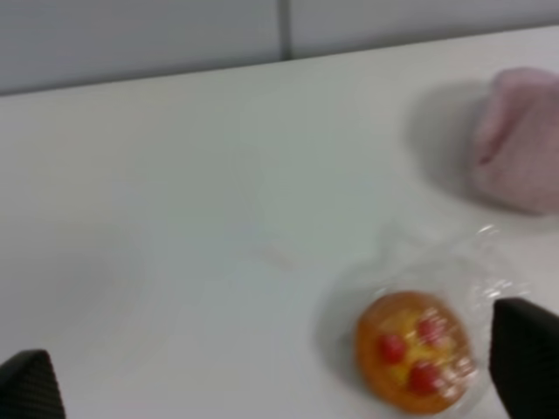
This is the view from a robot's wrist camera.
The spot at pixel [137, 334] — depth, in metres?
0.341
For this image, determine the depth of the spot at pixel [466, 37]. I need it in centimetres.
43.2
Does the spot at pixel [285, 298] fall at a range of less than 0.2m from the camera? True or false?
false
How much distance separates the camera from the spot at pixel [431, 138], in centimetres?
39.2
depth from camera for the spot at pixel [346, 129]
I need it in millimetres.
394
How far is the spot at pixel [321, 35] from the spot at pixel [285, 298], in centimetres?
21.1
